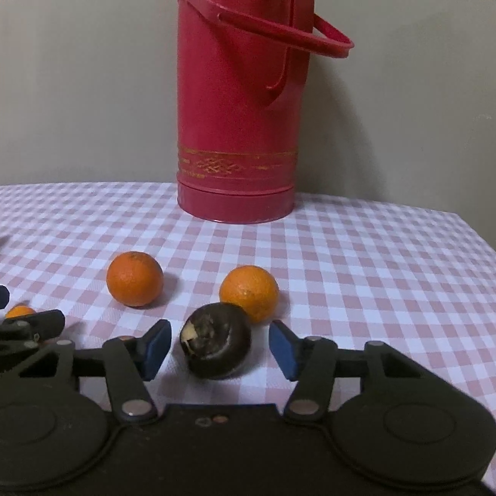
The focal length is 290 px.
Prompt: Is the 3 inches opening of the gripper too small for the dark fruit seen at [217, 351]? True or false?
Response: False.

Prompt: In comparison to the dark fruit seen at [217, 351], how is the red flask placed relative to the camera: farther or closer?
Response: farther

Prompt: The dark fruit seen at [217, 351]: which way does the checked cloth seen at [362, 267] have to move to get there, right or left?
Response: left

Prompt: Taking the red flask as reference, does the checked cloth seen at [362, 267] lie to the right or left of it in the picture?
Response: right

